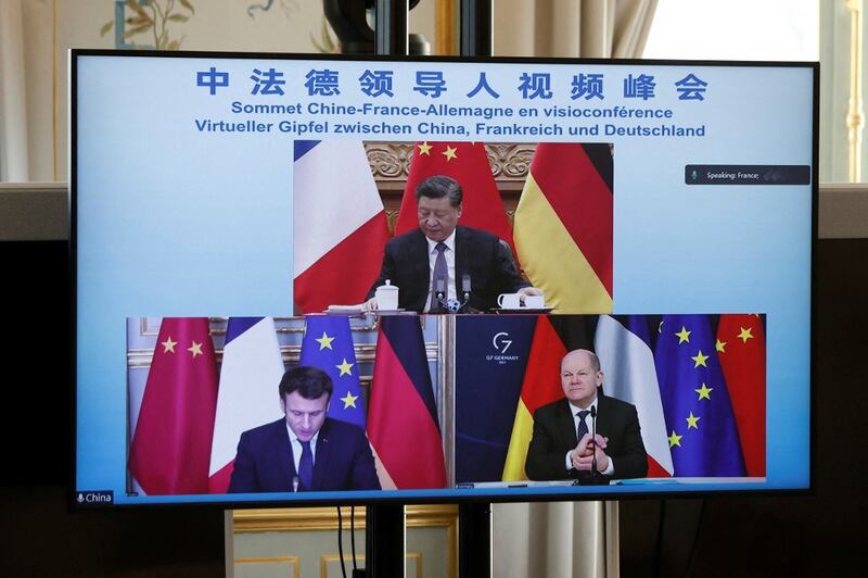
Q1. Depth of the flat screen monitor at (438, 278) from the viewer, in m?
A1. 2.77m

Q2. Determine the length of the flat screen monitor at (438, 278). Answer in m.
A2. 1.43m

